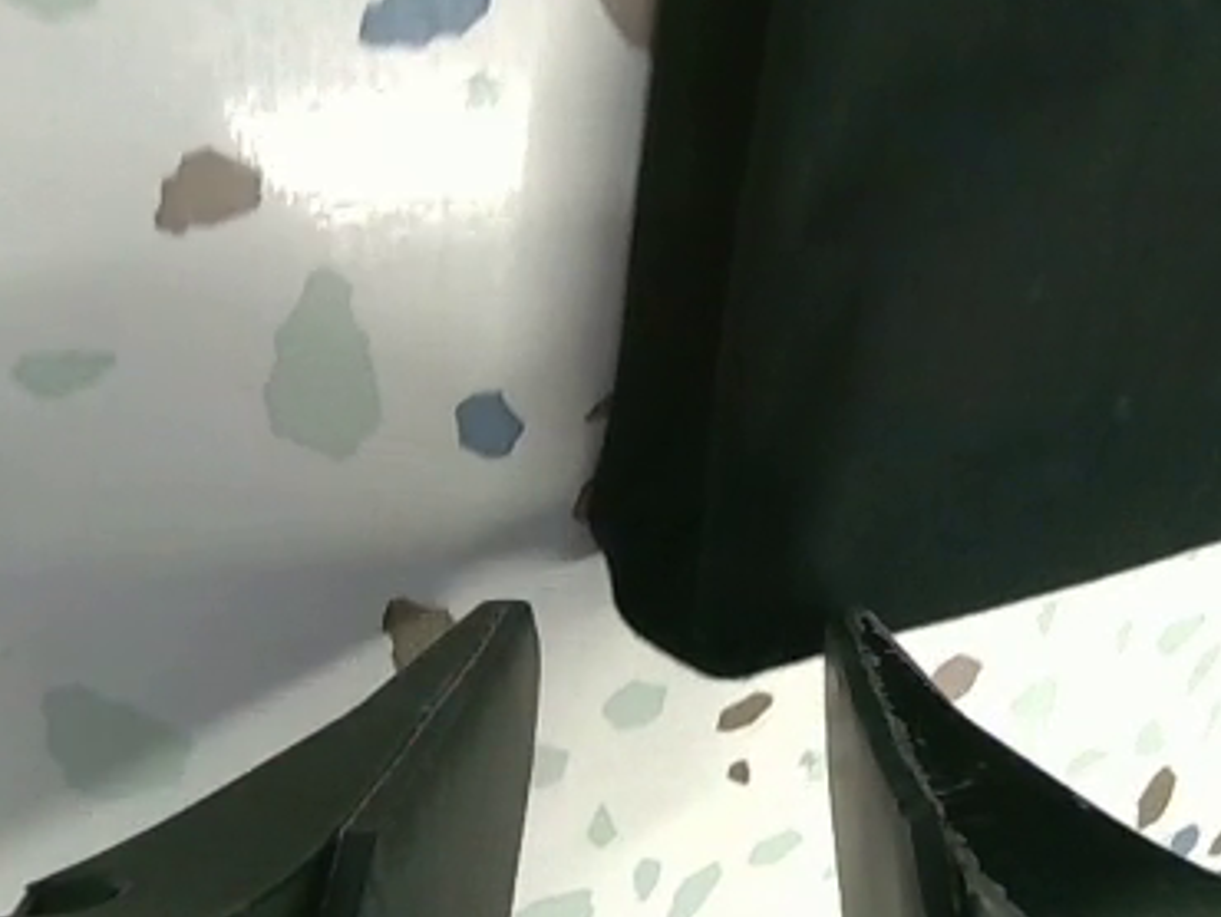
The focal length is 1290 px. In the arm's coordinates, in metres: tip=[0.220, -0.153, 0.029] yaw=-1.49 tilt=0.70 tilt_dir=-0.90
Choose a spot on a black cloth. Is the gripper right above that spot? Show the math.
Black cloth: at (1183, 4)
Where the gripper would land: (599, 555)
Offset right in the picture ≈ 0.090 m
Offset up in the picture ≈ 0.060 m
Picture right, in the arm's axes = (cos(yaw), sin(yaw)) = (cos(-1.49), sin(-1.49)) = (0.081, -0.997)
Picture up, in the arm's axes = (-sin(yaw), cos(yaw)) = (0.997, 0.081)
Move = offset right · picture right + offset up · picture up = 0.090 · (0.081, -0.997) + 0.060 · (0.997, 0.081) = (0.067, -0.085) m
Target = tip + move = (0.220, -0.153) + (0.067, -0.085) = (0.287, -0.238) m
Length of the move = √(0.067² + (-0.085)²) = 0.108 m
Lined up (within 0.02 m)? 0.108 ≥ 0.02, so no
